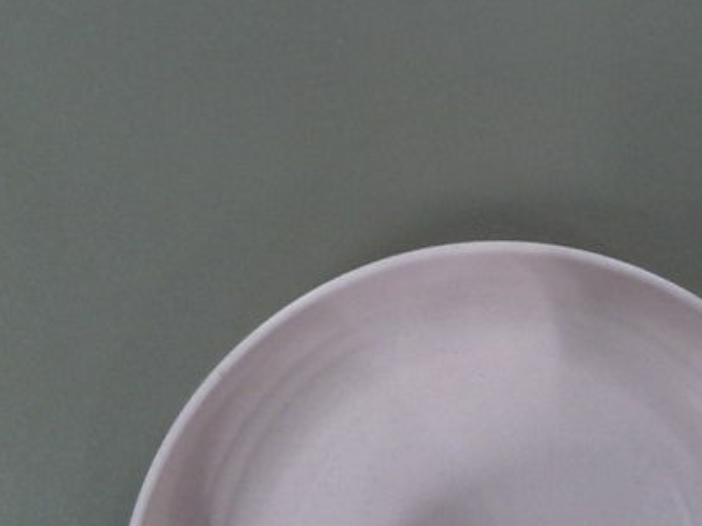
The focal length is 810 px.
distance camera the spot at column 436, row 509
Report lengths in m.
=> 0.228 meters
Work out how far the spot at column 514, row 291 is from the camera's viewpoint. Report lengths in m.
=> 0.220 meters
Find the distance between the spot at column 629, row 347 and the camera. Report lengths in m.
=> 0.217 meters
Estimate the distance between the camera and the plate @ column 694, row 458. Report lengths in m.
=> 0.216 meters
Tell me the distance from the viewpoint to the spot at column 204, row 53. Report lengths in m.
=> 0.236 meters
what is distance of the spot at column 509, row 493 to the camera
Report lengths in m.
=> 0.225 meters
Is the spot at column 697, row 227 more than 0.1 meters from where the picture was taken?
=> Yep
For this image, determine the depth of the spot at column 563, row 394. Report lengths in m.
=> 0.222 meters
